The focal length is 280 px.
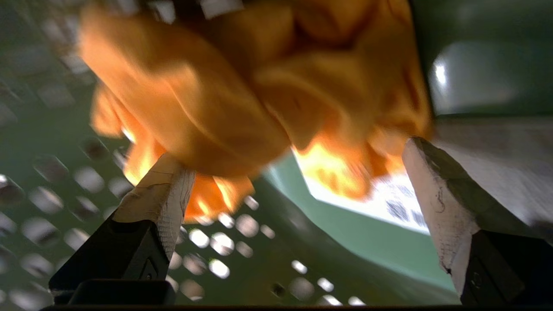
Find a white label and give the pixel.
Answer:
[389,203]

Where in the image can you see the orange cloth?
(242, 91)

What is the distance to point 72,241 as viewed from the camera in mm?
216
